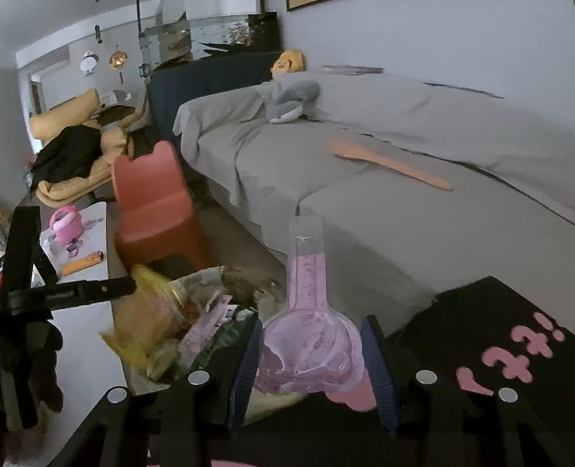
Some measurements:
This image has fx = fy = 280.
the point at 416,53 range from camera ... 1054 millimeters
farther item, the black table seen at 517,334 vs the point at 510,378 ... the black table seen at 517,334
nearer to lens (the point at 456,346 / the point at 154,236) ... the point at 456,346
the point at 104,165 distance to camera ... 1510 millimeters
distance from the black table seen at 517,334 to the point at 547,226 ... 460 millimeters
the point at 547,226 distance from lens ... 504 millimeters
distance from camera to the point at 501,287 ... 354 millimeters
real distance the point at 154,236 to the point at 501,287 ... 1018 millimeters
